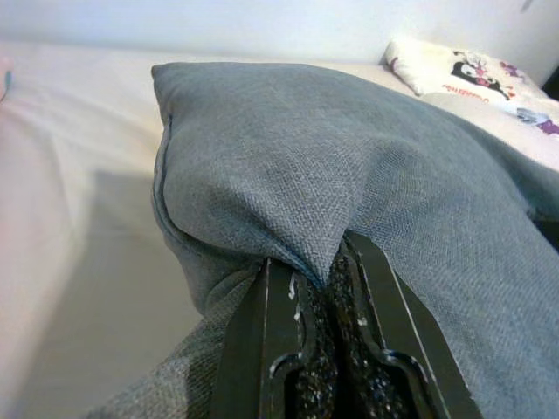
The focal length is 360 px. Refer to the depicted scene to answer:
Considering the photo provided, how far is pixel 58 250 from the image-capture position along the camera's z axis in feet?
1.337

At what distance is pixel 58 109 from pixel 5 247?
0.930 ft

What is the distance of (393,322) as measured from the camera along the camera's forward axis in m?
0.064

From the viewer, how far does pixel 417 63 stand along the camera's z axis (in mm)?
1064

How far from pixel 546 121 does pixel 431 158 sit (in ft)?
3.787

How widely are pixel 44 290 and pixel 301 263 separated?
39.9 centimetres

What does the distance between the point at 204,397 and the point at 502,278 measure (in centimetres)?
9.3

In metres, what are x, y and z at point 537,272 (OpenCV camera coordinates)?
(0.084, 0.021, 0.114)

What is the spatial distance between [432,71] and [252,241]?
1.170 metres

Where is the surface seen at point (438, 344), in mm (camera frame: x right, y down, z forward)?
(28, 24, 61)

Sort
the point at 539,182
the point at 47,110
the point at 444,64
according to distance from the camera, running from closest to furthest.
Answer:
1. the point at 539,182
2. the point at 47,110
3. the point at 444,64

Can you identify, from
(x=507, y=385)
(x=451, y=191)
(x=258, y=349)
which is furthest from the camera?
(x=451, y=191)

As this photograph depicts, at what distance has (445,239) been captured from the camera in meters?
0.113

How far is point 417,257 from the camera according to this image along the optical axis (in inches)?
4.17

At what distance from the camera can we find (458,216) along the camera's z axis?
0.121m

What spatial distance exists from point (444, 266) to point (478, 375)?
0.033 m

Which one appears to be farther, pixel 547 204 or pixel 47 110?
pixel 47 110

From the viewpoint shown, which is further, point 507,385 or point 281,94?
point 281,94

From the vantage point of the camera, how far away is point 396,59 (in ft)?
3.548

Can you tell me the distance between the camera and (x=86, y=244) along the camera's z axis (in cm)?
42.1

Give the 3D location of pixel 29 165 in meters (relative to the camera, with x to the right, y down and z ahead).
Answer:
(-0.347, -0.062, 0.481)

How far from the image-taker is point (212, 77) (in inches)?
8.44

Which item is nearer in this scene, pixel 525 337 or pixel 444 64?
pixel 525 337
